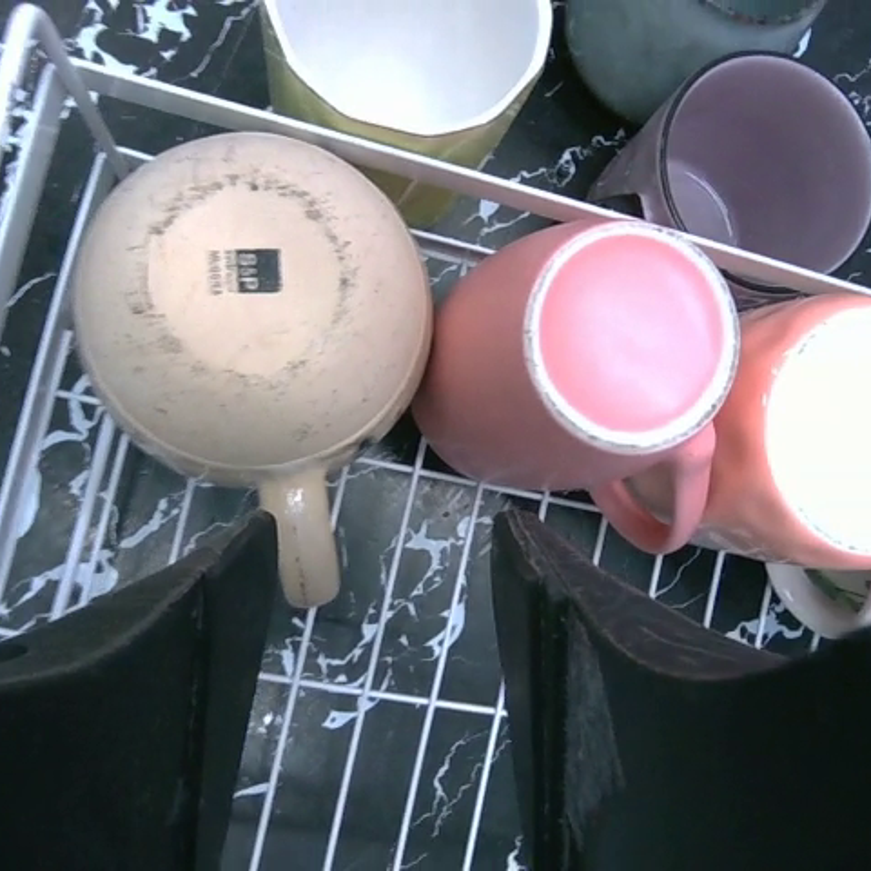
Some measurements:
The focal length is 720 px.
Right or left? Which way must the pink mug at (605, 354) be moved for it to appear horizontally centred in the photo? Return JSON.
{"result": "left"}

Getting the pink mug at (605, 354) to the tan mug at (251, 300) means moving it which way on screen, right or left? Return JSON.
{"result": "left"}

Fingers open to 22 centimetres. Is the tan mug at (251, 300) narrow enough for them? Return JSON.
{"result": true}

